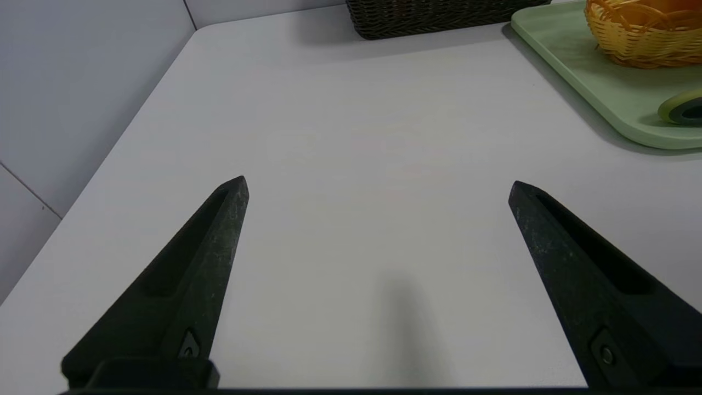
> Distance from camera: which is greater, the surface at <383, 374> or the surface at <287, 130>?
surface at <287, 130>
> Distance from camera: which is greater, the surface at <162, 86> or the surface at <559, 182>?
surface at <162, 86>
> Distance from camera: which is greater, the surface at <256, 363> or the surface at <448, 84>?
surface at <448, 84>
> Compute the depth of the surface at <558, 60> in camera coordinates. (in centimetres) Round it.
32
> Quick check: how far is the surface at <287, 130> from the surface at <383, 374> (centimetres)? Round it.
22
